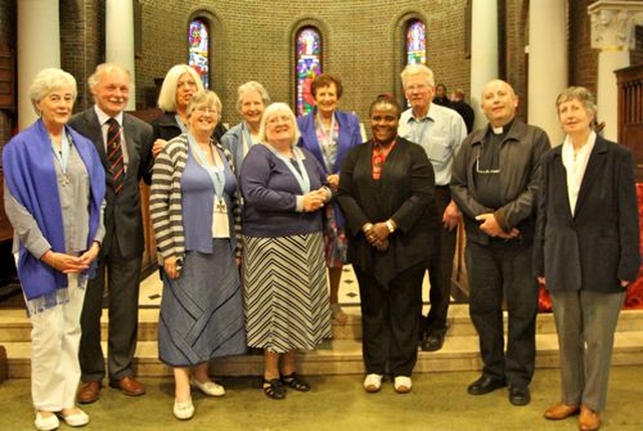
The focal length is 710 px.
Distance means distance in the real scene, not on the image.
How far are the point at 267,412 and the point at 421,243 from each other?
1221 mm

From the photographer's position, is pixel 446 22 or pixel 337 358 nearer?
pixel 337 358

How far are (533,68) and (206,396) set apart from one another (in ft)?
21.1

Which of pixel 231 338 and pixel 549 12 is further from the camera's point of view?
pixel 549 12

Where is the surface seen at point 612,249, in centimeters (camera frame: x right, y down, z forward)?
(133, 16, 328)

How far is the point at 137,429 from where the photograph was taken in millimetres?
3529

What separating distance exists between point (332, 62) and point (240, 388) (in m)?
12.9

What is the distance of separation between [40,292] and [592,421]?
268cm

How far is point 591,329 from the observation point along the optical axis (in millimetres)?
3373

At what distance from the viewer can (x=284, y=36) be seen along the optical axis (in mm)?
16234

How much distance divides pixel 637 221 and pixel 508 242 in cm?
68

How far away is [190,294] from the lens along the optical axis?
367cm

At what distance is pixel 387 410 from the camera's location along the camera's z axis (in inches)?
148

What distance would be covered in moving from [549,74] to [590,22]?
1260mm

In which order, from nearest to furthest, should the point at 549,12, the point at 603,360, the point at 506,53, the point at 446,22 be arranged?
the point at 603,360 < the point at 549,12 < the point at 506,53 < the point at 446,22

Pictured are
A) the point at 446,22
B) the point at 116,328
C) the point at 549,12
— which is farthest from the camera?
the point at 446,22

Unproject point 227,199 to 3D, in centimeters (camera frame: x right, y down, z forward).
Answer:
(-50, -8, 377)

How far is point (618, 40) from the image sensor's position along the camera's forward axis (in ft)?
27.2

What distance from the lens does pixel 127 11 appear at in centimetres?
1068

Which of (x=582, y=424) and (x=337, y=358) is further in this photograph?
(x=337, y=358)

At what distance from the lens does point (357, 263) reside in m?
3.94

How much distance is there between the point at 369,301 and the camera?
4.00 metres

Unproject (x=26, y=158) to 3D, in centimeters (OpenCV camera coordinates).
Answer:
(-136, -26, 329)
